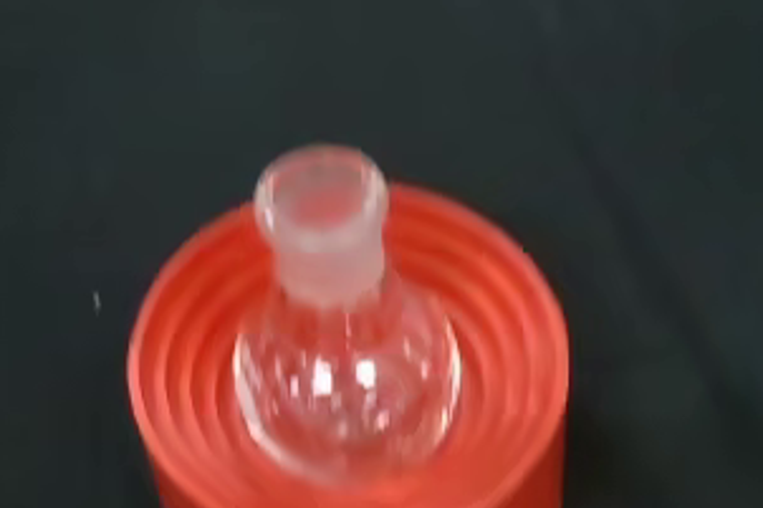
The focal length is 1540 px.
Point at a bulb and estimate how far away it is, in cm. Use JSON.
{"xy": [347, 367], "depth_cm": 32.8}
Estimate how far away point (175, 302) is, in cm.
35.5
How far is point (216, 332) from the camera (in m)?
0.352
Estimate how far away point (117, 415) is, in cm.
38.8
